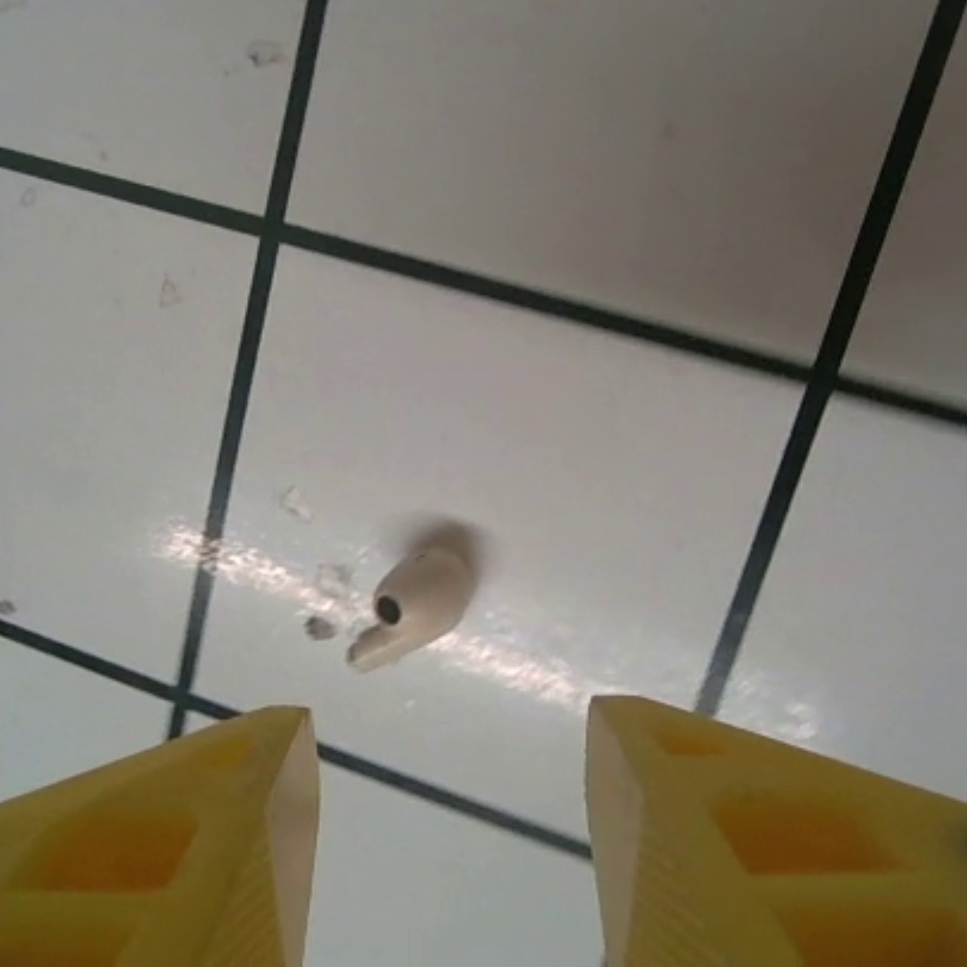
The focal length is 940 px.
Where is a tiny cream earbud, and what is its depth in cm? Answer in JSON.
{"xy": [420, 603], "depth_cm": 16.5}
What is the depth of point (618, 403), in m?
0.164
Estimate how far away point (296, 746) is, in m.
0.081
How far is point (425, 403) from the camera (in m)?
0.172
